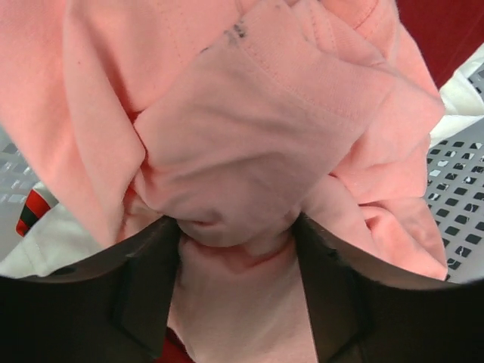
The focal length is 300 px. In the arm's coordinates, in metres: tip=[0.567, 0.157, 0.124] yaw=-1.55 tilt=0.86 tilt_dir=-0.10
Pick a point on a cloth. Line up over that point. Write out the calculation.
Cloth: pixel (308, 107)
Where the gripper would land: (239, 222)
Offset right in the image: about 0.018 m
Offset up in the image: about 0.048 m
Image right, in the arm's axes = (cos(yaw), sin(yaw)) = (cos(-1.55), sin(-1.55)) = (0.021, -1.000)
Image up, in the arm's axes = (-sin(yaw), cos(yaw)) = (1.000, 0.021)
Move = offset right * image right + offset up * image up = 0.018 * (0.021, -1.000) + 0.048 * (1.000, 0.021) = (0.048, -0.017) m
Target = tip + move = (0.567, 0.157) + (0.048, -0.017) = (0.615, 0.140) m
Length of the move = sqrt(0.048^2 + (-0.017)^2) = 0.051 m
Lined up before moving (within 0.02 m)? 0.051 >= 0.02, so no
